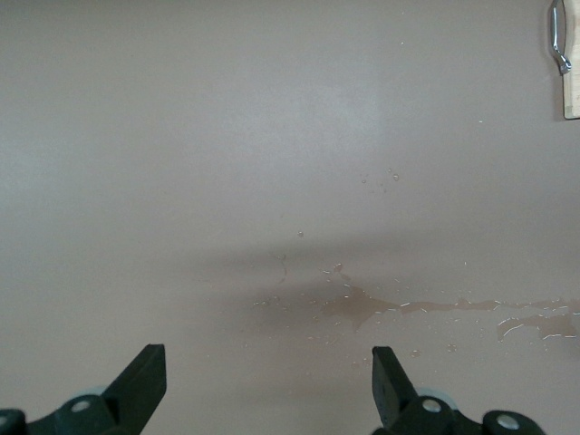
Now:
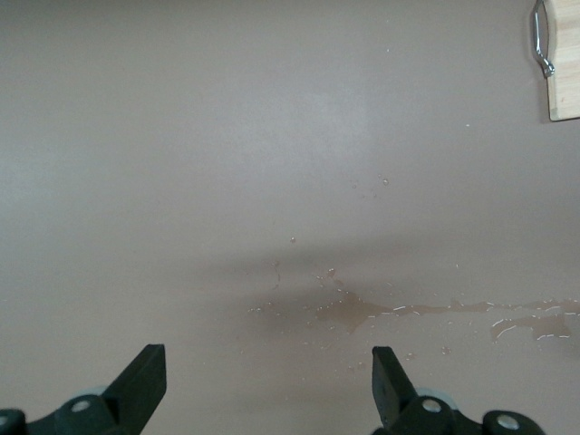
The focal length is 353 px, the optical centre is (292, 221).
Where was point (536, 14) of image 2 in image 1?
[554, 9]
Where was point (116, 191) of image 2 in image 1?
[122, 181]
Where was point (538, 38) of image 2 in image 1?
[556, 34]
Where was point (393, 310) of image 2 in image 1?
[400, 306]
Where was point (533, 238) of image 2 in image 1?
[542, 237]
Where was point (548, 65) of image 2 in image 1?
[565, 62]
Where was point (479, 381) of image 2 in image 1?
[484, 379]
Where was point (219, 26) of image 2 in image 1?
[231, 14]
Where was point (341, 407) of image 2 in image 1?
[344, 402]
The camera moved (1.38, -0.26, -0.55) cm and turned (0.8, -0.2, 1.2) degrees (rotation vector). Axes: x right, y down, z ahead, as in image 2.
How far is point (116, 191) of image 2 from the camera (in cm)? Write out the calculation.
Same point in image 1: (122, 181)
Lens distortion: small
Without the rotation = (122, 181) rotated by (-0.8, 0.2, -1.2) degrees = (123, 190)
Parallax in x = 123 - 116 = 7 px, too small to triangulate
Depth by eye ≈ 51.9 cm
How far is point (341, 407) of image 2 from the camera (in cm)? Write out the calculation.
Same point in image 1: (344, 402)
Lens distortion: small
Without the rotation = (344, 402) rotated by (-0.8, 0.2, -1.2) degrees = (350, 407)
Parallax in x = 350 - 341 = 9 px, too small to triangulate
Depth by eye ≈ 54.4 cm
